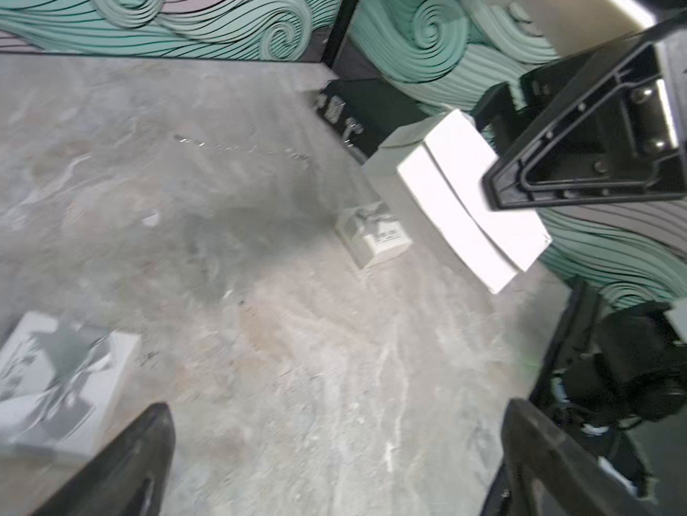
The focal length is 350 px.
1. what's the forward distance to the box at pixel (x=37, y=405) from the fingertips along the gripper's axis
Roughly 80 mm ahead of the tips.
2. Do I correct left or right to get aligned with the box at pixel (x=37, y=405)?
It's left for the box at pixel (x=37, y=405).
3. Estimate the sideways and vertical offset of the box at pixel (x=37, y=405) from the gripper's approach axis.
You'd move 183 mm left and 108 mm down.
